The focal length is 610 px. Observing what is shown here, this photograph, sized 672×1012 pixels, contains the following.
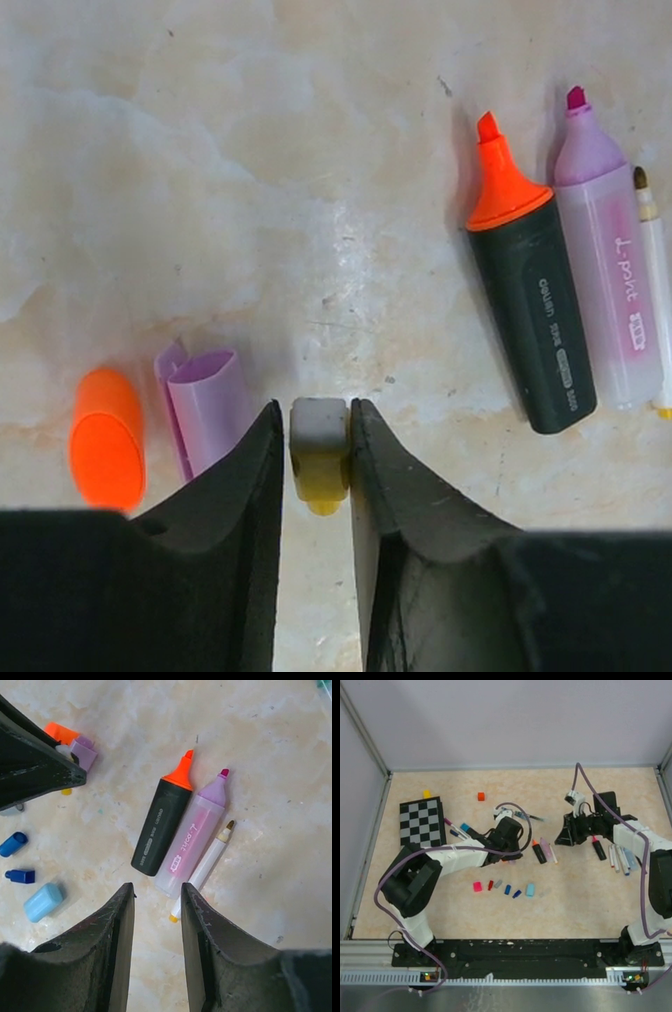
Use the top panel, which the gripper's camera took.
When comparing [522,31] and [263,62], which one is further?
[522,31]

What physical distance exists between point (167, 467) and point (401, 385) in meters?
0.072

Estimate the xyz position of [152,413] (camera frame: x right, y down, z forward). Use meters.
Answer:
(-0.050, 0.021, 0.162)

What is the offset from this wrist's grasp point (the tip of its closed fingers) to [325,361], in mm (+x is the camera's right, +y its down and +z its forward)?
(1, -12, 26)

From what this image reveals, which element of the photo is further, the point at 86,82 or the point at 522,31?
the point at 522,31

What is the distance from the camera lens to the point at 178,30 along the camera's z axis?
0.143 metres

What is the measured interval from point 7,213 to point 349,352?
9.6cm

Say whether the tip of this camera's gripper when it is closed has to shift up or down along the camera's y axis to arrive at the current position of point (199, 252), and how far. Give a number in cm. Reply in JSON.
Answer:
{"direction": "up", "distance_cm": 4.1}

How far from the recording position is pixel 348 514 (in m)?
0.190

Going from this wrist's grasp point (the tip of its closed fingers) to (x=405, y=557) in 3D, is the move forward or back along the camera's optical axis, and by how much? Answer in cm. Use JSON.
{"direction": "back", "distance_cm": 8.0}

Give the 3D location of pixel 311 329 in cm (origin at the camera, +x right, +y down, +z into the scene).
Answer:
(-0.7, -0.2, 17.2)

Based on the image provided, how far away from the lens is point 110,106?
5.60 inches

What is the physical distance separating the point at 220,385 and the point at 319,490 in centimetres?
3.5

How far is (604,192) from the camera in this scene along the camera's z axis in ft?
0.578

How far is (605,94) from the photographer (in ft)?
0.606

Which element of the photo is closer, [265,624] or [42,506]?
[265,624]

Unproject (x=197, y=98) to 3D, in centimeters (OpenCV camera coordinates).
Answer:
(-3.4, -5.9, 14.8)

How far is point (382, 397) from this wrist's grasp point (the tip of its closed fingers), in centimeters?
4.0

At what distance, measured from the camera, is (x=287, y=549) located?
7.33 inches

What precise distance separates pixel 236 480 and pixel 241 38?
4.34 inches

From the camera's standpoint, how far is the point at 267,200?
0.159 m

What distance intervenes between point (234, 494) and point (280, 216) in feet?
0.299

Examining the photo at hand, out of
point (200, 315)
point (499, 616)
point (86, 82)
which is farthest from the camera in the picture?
point (200, 315)

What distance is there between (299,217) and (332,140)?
0.87 inches

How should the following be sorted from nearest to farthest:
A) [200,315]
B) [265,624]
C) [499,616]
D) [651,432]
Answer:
[499,616], [265,624], [200,315], [651,432]

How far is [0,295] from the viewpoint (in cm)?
14.4

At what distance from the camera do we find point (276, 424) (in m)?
0.126
